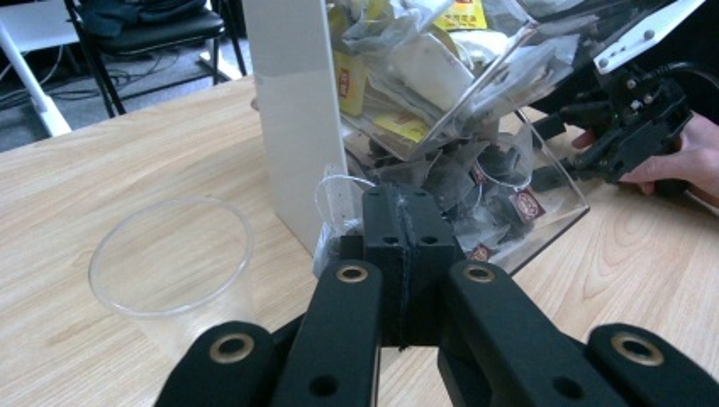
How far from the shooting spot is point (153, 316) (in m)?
0.14

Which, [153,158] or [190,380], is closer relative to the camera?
[190,380]

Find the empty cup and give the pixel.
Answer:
[173, 258]

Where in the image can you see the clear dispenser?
[473, 144]

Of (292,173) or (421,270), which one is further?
(292,173)

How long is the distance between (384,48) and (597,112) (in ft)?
0.99

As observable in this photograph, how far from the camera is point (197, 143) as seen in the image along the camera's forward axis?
1.265 feet

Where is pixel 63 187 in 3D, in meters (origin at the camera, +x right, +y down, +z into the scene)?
(-0.266, -0.015, 0.327)

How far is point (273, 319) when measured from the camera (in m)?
0.25

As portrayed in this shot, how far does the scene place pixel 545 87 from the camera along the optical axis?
7.22 inches

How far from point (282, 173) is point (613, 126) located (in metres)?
0.28

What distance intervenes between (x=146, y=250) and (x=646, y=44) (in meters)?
0.37

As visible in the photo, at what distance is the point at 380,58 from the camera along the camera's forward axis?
0.525ft

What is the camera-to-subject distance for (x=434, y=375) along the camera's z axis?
0.734ft

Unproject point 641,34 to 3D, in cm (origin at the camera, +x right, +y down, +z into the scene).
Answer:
(21.8, -13.1, 28.3)

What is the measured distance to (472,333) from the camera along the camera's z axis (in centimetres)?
6.3

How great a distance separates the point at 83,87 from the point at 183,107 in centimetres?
156.8

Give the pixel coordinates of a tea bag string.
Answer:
[334, 187]

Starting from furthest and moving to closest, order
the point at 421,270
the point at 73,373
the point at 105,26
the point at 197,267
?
1. the point at 105,26
2. the point at 197,267
3. the point at 73,373
4. the point at 421,270

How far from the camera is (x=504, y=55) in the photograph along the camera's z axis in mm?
143
